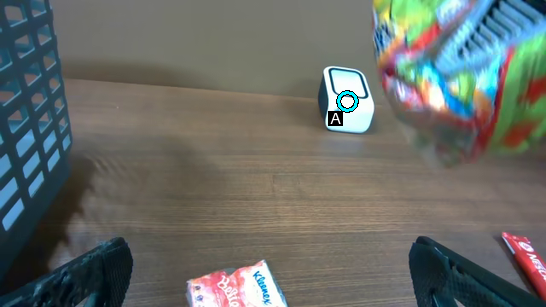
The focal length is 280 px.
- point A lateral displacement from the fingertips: 13.4 cm right
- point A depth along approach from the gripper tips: 42.5 cm
